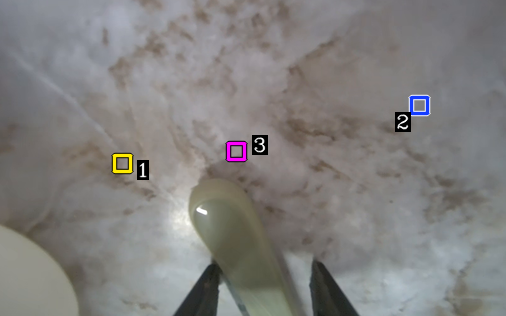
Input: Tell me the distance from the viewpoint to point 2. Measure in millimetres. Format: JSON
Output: {"value_mm": 70}
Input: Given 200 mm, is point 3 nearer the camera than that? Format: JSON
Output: {"value": true}
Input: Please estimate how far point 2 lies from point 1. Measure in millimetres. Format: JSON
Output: {"value_mm": 109}
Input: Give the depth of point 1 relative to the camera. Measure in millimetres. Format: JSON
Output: {"value_mm": 83}
